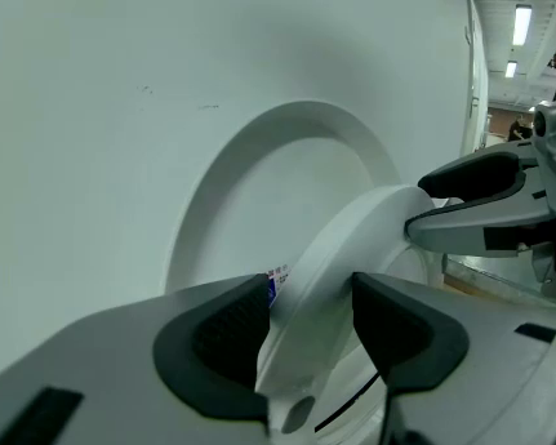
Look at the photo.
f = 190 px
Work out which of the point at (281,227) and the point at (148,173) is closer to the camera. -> the point at (148,173)
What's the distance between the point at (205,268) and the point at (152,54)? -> approx. 0.204m
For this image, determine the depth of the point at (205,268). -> approx. 0.193m
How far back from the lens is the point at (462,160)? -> approx. 0.131m
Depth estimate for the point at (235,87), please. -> approx. 0.170m
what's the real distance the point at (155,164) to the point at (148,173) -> approx. 0.010m
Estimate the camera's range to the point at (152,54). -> approx. 0.122m
